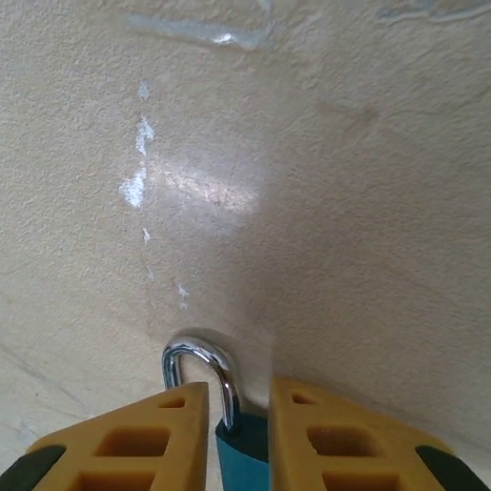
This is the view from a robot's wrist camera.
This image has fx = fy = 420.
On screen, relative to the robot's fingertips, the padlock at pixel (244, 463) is lower.
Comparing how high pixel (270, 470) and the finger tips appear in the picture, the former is lower.
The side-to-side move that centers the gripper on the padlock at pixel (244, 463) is 1 mm right.
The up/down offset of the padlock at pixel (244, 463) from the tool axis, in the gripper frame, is 16 mm down.
